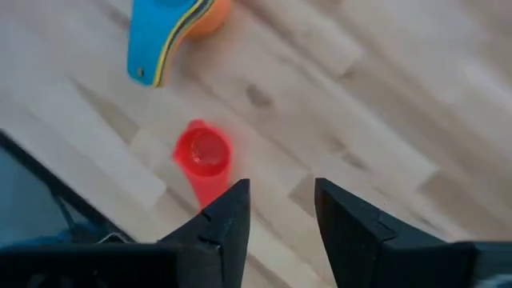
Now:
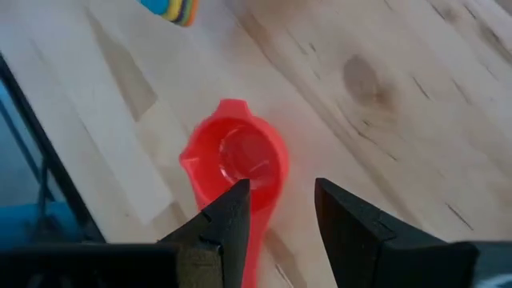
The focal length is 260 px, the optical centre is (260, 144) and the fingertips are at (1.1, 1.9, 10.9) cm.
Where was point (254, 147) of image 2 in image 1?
[212, 142]
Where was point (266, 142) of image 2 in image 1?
[218, 139]
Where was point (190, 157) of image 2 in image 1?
[177, 154]
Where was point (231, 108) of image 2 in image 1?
[196, 123]
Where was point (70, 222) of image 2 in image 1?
[91, 224]
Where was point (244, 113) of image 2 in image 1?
[204, 125]
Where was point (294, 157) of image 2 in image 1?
[234, 143]
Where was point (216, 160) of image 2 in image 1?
[191, 153]
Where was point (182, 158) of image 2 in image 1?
[172, 156]
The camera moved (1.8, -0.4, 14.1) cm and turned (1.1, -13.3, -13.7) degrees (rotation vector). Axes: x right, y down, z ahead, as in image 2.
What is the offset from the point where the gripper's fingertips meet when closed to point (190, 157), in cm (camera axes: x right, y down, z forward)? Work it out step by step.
Same point in image 1: (177, 154)
Lens distortion: small
Corrected for the turn = (177, 154) rotated by (-1.1, 13.3, 13.7) degrees = (239, 146)
Disparity in x = 239 - 190 = 49 px
Pixels from centre = 239 - 260 = -21 px
Depth = (focal length * move right - pixels from centre * move ahead) / disparity = (260 * 1.8 - (-21) * 14.1) / 49 = (468 - (-296.1)) / 49 = 764.1 / 49 = 15.6 cm
Right of the camera = (x - centre x) * depth / focal length = (190 - 260) * 15.6 / 260 = -4.2 cm
Down from the camera = (y - centre y) * depth / focal length = (157 - 144) * 15.6 / 260 = 0.8 cm
Offset = (right, down, depth) - fingertips = (-4.2, 0.8, 15.6) - (1.1, 1.9, 10.9) = (-5.3, -1.1, 4.7) cm
Between the fingers? no
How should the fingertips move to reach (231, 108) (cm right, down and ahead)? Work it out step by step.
Same point in image 1: (196, 123)
Lens distortion: small
Corrected for the turn = (196, 123) rotated by (-1.1, 13.3, 13.7) degrees = (263, 121)
Disparity in x = 263 - 231 = 32 px
Pixels from centre = 263 - 260 = 3 px
Depth = (focal length * move right - pixels from centre * move ahead) / disparity = (260 * 1.8 - 3 * 14.1) / 32 = (468 - 42.3) / 32 = 425.7 / 32 = 13.3 cm
Right of the camera = (x - centre x) * depth / focal length = (231 - 260) * 13.3 / 260 = -1.5 cm
Down from the camera = (y - centre y) * depth / focal length = (108 - 144) * 13.3 / 260 = -1.8 cm
Offset = (right, down, depth) - fingertips = (-1.5, -1.8, 13.3) - (1.1, 1.9, 10.9) = (-2.6, -3.7, 2.4) cm
Between the fingers? no
